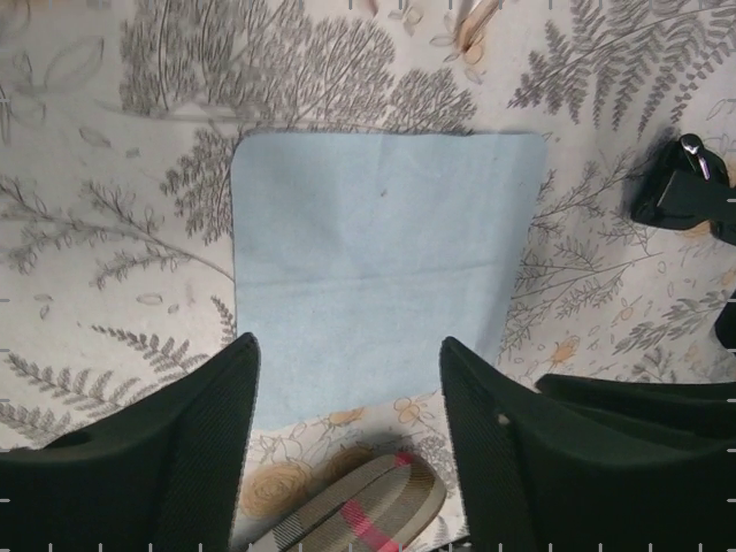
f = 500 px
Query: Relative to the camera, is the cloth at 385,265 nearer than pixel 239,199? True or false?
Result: False.
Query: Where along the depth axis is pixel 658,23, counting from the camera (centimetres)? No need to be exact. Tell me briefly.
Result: 22 centimetres from the camera.
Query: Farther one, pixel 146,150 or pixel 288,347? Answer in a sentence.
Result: My answer is pixel 288,347.
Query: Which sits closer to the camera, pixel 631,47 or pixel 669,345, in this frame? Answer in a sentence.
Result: The nearer one is pixel 631,47.
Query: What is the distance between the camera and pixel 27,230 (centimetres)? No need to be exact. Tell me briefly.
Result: 15 centimetres.
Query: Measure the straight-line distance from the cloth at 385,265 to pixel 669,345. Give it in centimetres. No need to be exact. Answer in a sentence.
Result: I'd say 25 centimetres.
